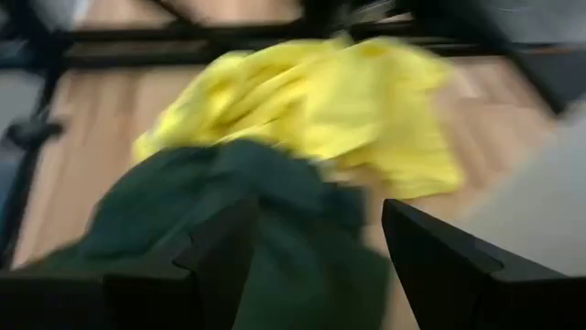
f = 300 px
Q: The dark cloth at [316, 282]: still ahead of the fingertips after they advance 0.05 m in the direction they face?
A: yes
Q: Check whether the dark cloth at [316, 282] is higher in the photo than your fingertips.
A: no
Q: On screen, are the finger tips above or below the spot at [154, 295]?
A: above
